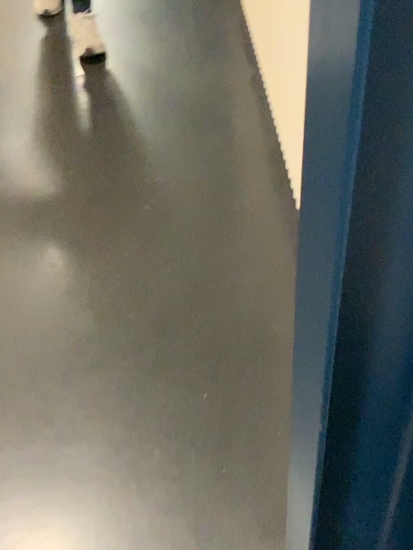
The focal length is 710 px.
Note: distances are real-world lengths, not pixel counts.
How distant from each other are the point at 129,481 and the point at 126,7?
2.42 m

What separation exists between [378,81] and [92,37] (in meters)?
2.59

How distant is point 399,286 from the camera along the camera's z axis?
70 cm

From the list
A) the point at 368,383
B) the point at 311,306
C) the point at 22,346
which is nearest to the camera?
the point at 311,306

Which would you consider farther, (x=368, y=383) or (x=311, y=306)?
(x=368, y=383)

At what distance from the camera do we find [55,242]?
2045 mm

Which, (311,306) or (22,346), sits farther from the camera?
(22,346)

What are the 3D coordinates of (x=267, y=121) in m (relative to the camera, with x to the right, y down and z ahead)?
(0.21, -0.52, 2.45)

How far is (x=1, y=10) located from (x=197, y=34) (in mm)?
986

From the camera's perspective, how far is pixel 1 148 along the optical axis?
245 cm

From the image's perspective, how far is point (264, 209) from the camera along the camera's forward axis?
2.11 metres

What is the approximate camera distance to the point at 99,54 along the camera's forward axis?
2900 mm

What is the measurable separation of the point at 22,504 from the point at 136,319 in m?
0.55

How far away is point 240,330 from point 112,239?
20.2 inches

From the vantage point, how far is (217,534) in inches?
53.4

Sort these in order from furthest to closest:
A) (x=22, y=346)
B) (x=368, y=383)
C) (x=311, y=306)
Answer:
1. (x=22, y=346)
2. (x=368, y=383)
3. (x=311, y=306)

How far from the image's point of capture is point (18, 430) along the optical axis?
157cm

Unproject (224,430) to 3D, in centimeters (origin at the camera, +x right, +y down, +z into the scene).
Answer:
(4, 34, 154)

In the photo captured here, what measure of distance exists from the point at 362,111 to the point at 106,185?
1.73 meters

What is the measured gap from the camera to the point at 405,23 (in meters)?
0.53

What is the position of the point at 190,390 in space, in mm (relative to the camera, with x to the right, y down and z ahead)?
(-37, 266, 1628)

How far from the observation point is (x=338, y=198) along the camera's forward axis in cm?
61
